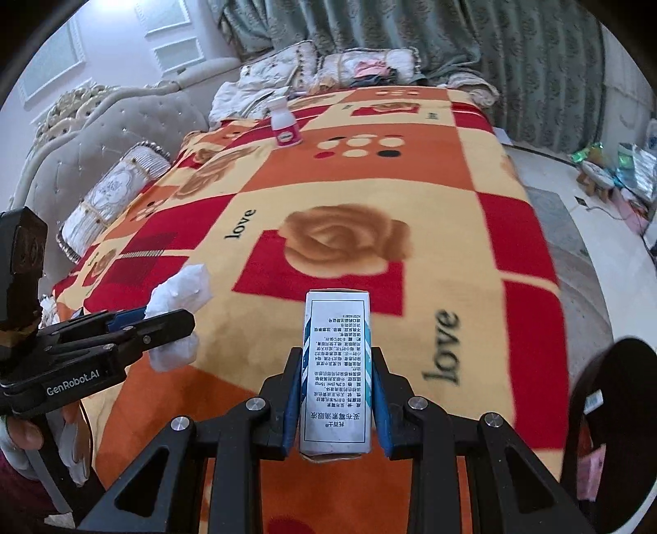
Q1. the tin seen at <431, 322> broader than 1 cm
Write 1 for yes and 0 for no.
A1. I don't see the tin anywhere in the frame.

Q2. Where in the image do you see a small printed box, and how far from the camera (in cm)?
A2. <336, 370>, 9.5 cm

